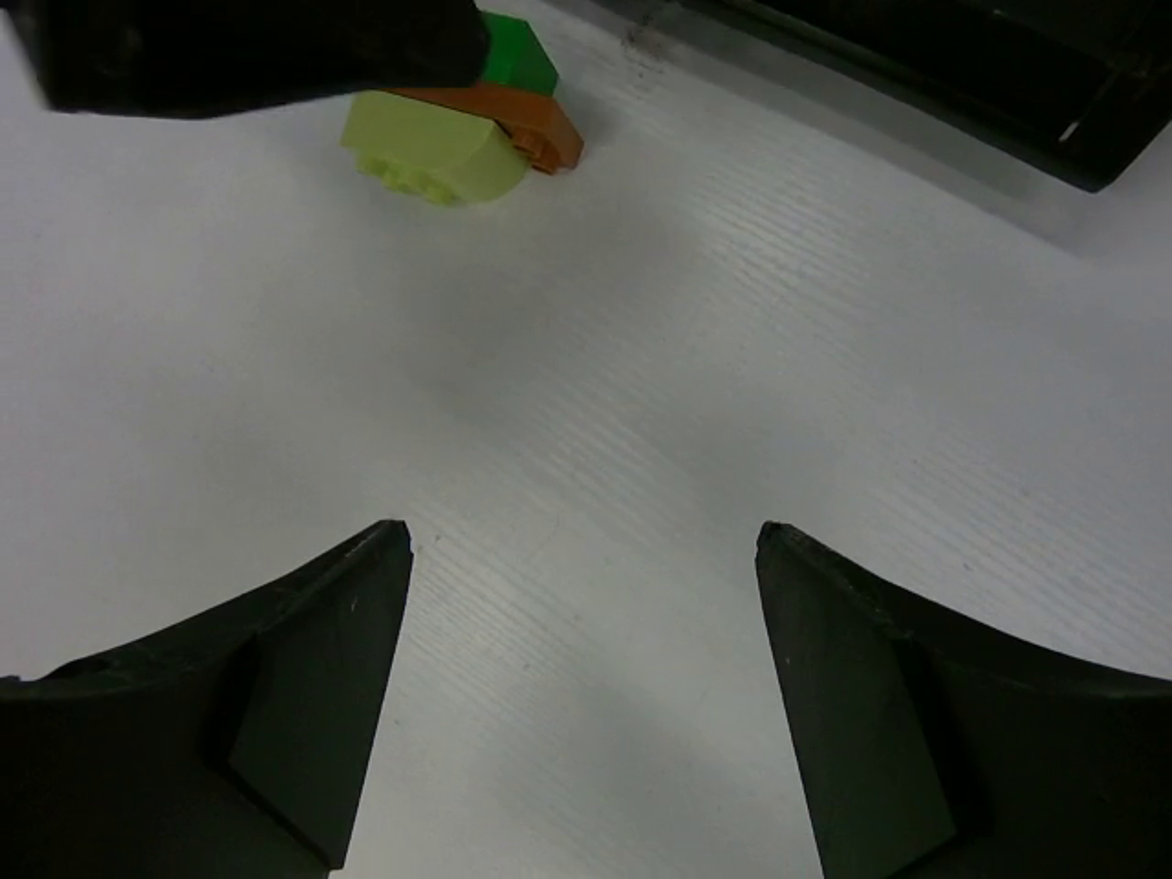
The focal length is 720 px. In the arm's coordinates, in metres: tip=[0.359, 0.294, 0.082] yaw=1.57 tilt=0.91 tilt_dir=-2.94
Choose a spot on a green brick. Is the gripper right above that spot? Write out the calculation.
Green brick: at (519, 63)
Spot straight below the gripper: (645, 510)
Error right in the picture ≈ -0.030 m
Error up in the picture ≈ 0.129 m
Picture right, in the arm's axes = (cos(yaw), sin(yaw)) = (cos(1.57), sin(1.57)) = (0.001, 1.000)
Picture up, in the arm's axes = (-sin(yaw), cos(yaw)) = (-1.000, 0.001)
Move = error right × picture right + error up × picture up = -0.030 × (0.001, 1.000) + 0.129 × (-1.000, 0.001) = (-0.129, -0.030) m
Target = tip + move = (0.359, 0.294) + (-0.129, -0.030) = (0.230, 0.264) m
Length of the move = √((-0.129)² + (-0.030)²) = 0.132 m
Lined up (within 0.02 m)? 0.132 ≥ 0.02, so no
